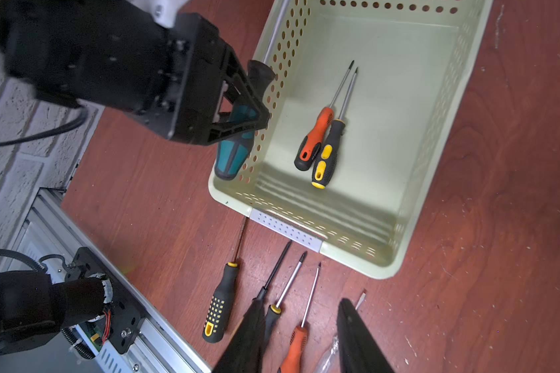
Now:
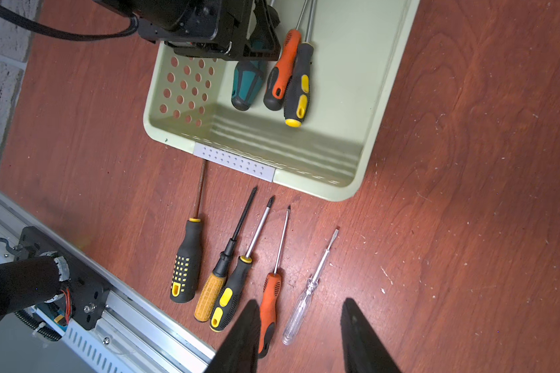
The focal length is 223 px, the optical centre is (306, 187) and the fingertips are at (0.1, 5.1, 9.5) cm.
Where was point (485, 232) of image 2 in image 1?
[511, 318]
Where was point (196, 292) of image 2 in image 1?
[225, 333]
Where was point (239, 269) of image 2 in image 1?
[268, 318]
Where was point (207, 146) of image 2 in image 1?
[262, 212]
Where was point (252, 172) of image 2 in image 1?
[301, 241]
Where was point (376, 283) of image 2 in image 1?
[400, 352]
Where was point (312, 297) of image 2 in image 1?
[336, 356]
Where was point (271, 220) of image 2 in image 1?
[302, 274]
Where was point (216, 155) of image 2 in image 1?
[269, 222]
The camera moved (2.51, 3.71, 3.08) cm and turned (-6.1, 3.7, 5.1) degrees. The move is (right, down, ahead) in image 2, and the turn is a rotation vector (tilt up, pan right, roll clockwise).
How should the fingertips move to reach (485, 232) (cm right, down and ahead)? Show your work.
In image 1: (511, 318)
Lens distortion: small, but non-square pixels can throw off triangulation
Estimated depth ≈ 20.8 cm
Right of the camera ≈ 16.8 cm
Down from the camera ≈ 3.9 cm
Offset = (right, down, depth) − fingertips = (16.8, 3.9, 20.8) − (0.1, 5.1, 9.5) = (16.7, -1.2, 11.3) cm
Would closing now pinch that exact spot? no
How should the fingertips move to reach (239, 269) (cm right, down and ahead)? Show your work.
In image 1: (268, 318)
Lens distortion: small
Corrected for the turn = (268, 318) rotated by (6.1, -3.7, -5.1) degrees = (266, 292)
Shift in x = 266 − 239 = 27 px
Pixels from centre = 266 − 306 = -40 px
Depth = (focal length × move right − pixels from centre × move ahead) / shift = (223 × 2.51 − (-40) × 3.08) / 27 = (559.73 − (-123.2)) / 27 = 682.93 / 27 = 25.3 cm
Right of the camera ≈ -7.6 cm
Down from the camera ≈ 8.6 cm
Offset = (right, down, depth) − fingertips = (-7.6, 8.6, 25.3) − (0.1, 5.1, 9.5) = (-7.7, 3.5, 15.8) cm
Would closing now pinch that exact spot? no
